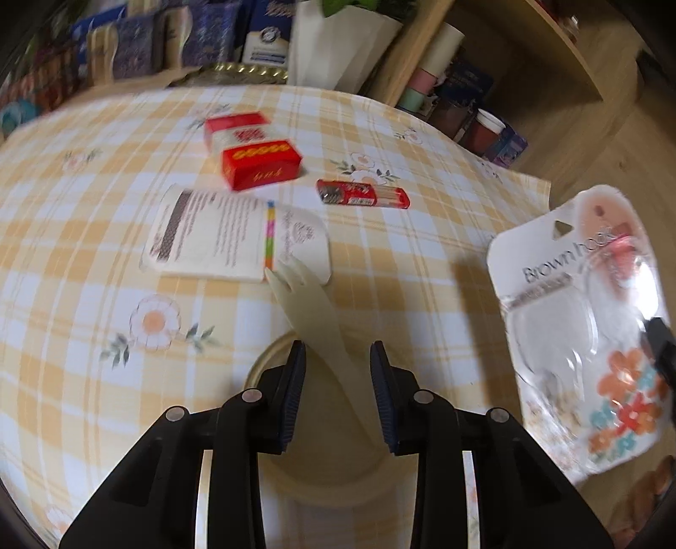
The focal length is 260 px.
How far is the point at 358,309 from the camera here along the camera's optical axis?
0.513ft

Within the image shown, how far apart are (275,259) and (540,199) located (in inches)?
24.66

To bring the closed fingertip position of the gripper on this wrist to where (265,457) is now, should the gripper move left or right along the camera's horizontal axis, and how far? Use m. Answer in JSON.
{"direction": "left", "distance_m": 0.032}

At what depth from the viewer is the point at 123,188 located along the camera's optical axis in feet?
0.465

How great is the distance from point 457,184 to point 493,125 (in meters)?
0.256

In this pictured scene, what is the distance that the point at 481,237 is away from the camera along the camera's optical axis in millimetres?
250

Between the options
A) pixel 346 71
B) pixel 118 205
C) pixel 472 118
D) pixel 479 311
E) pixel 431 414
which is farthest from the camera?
pixel 472 118

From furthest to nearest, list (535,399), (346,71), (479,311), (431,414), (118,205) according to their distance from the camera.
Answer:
(346,71) > (479,311) > (118,205) > (535,399) > (431,414)

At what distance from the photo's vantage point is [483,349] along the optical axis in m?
0.173

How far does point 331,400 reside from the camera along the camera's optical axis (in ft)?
0.396

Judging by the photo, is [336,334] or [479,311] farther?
[479,311]

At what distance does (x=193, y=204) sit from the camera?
0.138 metres

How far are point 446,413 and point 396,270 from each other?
0.413ft

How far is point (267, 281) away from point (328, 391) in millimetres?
69

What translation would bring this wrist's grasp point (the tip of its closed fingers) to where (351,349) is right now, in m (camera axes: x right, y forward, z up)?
(0.008, 0.007, -0.002)

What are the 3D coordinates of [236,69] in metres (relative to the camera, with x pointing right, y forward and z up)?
(-0.213, 0.386, 0.451)

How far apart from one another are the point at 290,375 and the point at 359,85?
44.3 cm

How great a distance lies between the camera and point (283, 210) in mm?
164

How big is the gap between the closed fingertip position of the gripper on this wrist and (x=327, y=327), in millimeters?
13

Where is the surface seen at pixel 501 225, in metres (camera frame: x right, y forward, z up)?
(0.214, 0.283, 0.072)

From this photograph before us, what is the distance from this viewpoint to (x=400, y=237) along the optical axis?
203 mm

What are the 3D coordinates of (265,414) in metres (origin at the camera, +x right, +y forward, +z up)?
(-0.022, 0.071, -0.042)

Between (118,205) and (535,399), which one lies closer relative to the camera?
(535,399)

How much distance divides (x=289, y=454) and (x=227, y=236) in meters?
0.119

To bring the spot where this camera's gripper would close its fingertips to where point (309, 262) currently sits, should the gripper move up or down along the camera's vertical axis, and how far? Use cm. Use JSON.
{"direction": "up", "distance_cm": 4.5}

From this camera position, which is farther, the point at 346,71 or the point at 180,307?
the point at 346,71

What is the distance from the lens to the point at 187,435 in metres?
0.059
